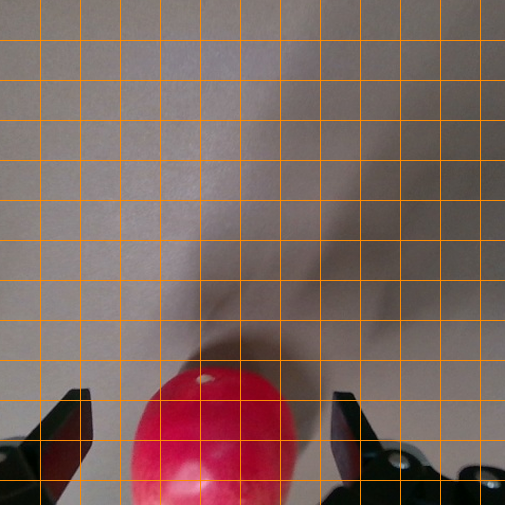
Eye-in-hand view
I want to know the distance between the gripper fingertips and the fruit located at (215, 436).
1.3 centimetres
